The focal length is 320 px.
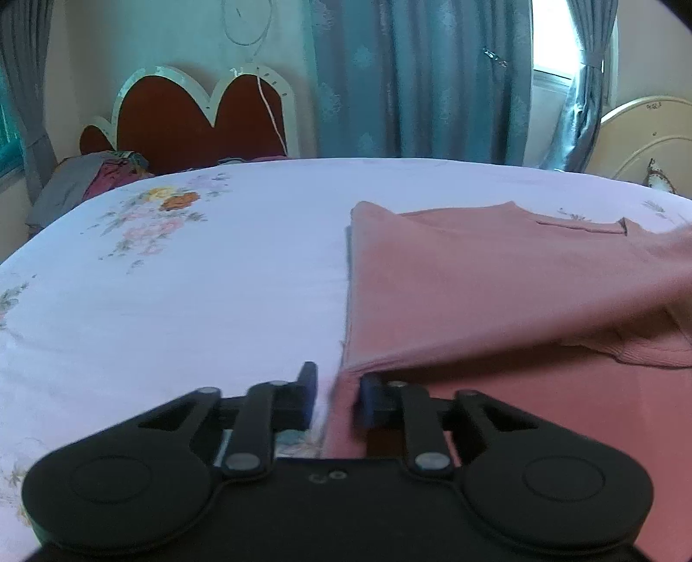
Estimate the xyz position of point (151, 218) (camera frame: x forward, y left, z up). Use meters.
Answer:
(0.351, 0.234, 0.092)

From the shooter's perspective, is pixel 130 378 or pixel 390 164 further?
pixel 390 164

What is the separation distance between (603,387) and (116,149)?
1941 millimetres

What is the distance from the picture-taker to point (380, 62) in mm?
957

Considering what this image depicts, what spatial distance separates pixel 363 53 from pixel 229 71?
0.588 metres

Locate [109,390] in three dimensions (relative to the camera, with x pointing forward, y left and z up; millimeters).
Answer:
(155, 140, -60)

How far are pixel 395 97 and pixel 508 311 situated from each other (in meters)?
1.181

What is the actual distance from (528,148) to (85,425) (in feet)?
4.991

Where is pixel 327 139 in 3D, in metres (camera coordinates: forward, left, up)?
(1.190, 0.041, 0.608)

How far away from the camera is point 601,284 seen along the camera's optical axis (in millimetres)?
181

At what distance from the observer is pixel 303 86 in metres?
1.134

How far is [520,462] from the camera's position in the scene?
0.177 feet

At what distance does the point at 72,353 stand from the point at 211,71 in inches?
56.58

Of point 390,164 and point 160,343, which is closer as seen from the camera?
point 160,343

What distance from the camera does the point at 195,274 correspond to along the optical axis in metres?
0.251

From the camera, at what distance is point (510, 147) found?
1.041 meters

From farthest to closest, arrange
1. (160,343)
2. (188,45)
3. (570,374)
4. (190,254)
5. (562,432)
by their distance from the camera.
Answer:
(188,45) > (190,254) > (160,343) > (570,374) > (562,432)

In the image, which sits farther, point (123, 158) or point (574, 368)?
point (123, 158)

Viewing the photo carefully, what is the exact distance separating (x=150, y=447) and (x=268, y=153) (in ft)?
4.575

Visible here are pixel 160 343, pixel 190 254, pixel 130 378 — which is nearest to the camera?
pixel 130 378

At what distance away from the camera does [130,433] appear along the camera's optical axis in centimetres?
6.2

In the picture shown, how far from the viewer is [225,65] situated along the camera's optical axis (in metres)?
1.089

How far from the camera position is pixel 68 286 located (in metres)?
0.246
